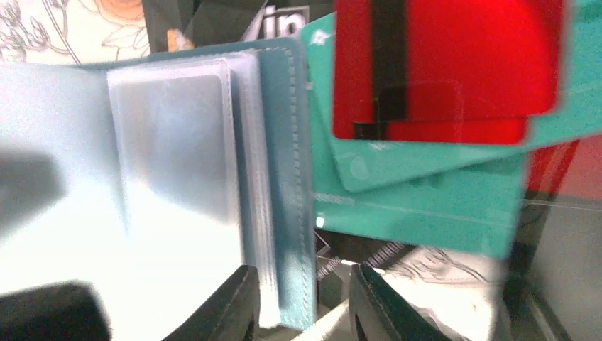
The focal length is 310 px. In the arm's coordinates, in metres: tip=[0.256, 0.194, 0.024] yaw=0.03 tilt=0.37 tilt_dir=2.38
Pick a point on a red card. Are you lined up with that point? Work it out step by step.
Red card: pixel (454, 72)
Going straight down, the gripper lands at: (320, 259)
Gap right in the image ≈ 0.039 m
Gap up in the image ≈ 0.062 m
Image right, in the arm's axes = (cos(yaw), sin(yaw)) = (cos(0.03), sin(0.03)) = (1.000, 0.030)
Image up, in the arm's axes = (-sin(yaw), cos(yaw)) = (-0.030, 1.000)
Move = gap right × image right + gap up × image up = 0.039 × (1.000, 0.030) + 0.062 × (-0.030, 1.000) = (0.037, 0.063) m
Target = tip + move = (0.256, 0.194) + (0.037, 0.063) = (0.293, 0.257) m
Length of the move = √(0.037² + 0.063²) = 0.073 m
Lined up (within 0.02 m)? 0.073 ≥ 0.02, so no
